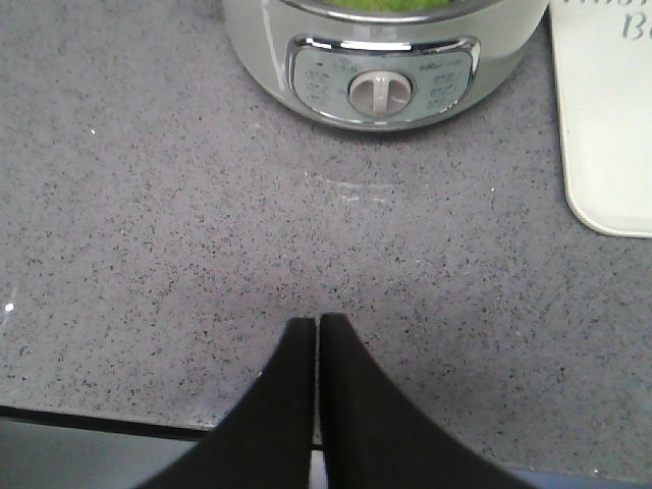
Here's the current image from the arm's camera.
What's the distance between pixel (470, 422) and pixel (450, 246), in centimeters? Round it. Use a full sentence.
The direct distance between pixel (470, 422) and pixel (450, 246) works out to 12cm.
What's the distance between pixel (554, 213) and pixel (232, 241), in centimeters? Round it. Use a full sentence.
The direct distance between pixel (554, 213) and pixel (232, 241) works out to 24cm.
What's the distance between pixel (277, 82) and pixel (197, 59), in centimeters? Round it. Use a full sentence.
The direct distance between pixel (277, 82) and pixel (197, 59) works out to 12cm.
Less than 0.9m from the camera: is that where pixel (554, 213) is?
yep
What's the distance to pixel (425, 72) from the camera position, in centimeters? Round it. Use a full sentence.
The distance between the lens and pixel (425, 72) is 31cm.
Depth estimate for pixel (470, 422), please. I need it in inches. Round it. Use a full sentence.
Pixel (470, 422) sits 13in from the camera.
